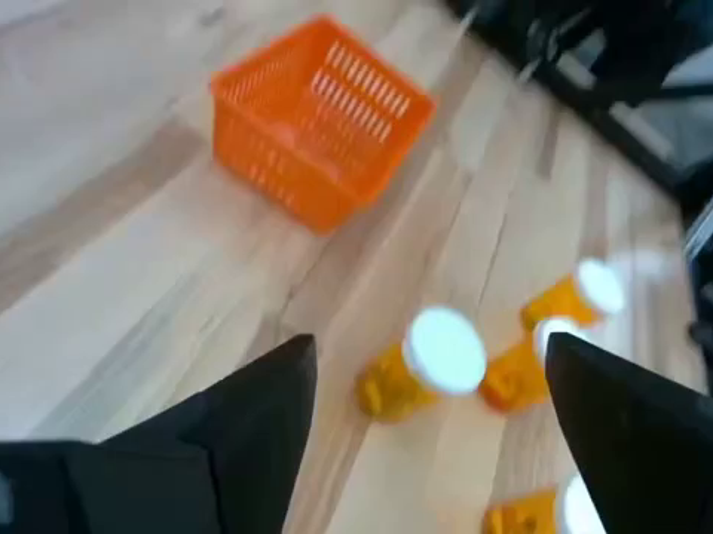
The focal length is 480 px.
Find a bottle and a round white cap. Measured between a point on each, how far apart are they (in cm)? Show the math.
Bottle: at (430, 365), depth ≈ 22.7 cm
Round white cap: at (599, 282), depth ≈ 34.8 cm
Difference in the image plane ≈ 13.7 cm
Depth difference = 34.8 − 22.7 = 12.1 cm
Straight-line distance = √(difference in the image plane² + depth difference²) = √(13.7² + 12.1²) = 18.3 cm
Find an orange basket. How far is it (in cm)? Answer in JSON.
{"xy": [321, 116], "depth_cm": 38.3}
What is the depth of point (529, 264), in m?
0.43
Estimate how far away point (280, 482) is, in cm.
8.3
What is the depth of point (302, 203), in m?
0.30
